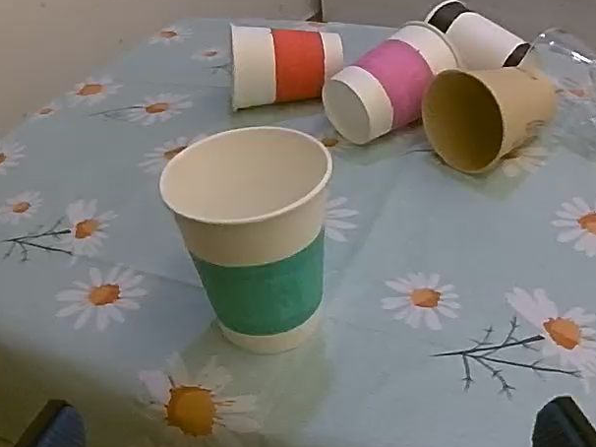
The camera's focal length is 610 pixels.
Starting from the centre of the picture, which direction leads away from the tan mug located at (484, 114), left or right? left
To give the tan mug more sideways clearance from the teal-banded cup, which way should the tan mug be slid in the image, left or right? right
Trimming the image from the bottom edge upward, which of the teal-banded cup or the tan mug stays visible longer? the tan mug
